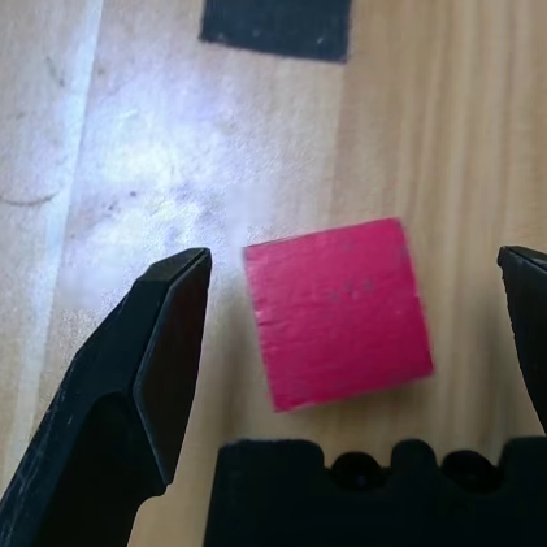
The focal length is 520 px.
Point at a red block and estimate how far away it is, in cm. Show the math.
Location: (338, 309)
Edges: (322, 232), (355, 395)
Apparent size = sqrt((355 - 322)**2 + (395 - 232)**2) = 166 px
Real size ~ 3.8 cm
Distance = focal length * real size / apparent size = 520 * 3.8 / 166 = 11.9 cm
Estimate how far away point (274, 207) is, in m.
0.160
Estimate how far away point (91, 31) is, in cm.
16.2
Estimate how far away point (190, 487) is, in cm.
14.5
